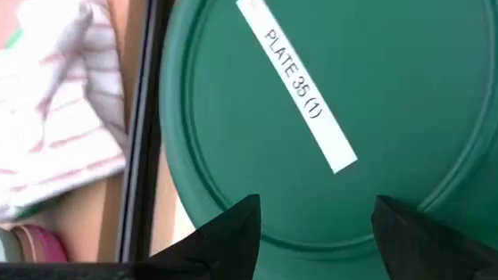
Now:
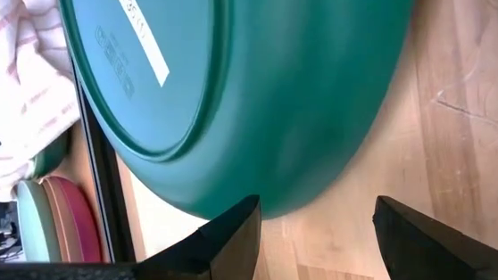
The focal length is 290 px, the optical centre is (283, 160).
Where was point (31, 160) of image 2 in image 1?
[17, 206]
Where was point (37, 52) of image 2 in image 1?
[84, 94]
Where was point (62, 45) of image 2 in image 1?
[114, 91]
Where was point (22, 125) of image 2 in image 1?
[24, 164]
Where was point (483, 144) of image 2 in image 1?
out of view
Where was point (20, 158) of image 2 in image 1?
[1, 200]
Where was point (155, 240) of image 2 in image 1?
out of view
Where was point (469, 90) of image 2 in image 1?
out of view
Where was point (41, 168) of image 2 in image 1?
[22, 216]
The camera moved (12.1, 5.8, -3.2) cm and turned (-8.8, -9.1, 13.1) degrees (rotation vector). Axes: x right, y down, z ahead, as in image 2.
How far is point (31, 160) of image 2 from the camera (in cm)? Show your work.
Match in image 1: (17, 206)
Lens distortion: small
Corrected for the turn = (17, 206) rotated by (8.8, 9.1, -13.1) degrees = (106, 205)
Parallax in x = 106 - 31 = 75 px
Pixels from centre = 106 - 283 = -177 px
Depth = (focal length * move right - pixels from centre * move ahead) / parallax = (290 * 12.1 - (-177) * (-3.2)) / 75 = (3509 - 566.4) / 75 = 2942.6 / 75 = 39.2 cm
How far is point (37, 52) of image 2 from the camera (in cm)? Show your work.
Match in image 1: (84, 94)
Lens distortion: small
Corrected for the turn = (84, 94) rotated by (8.8, 9.1, -13.1) degrees = (126, 94)
Parallax in x = 126 - 37 = 89 px
Pixels from centre = 126 - 283 = -157 px
Depth = (focal length * move right - pixels from centre * move ahead) / parallax = (290 * 12.1 - (-157) * (-3.2)) / 89 = (3509 - 502.4) / 89 = 3006.6 / 89 = 33.8 cm
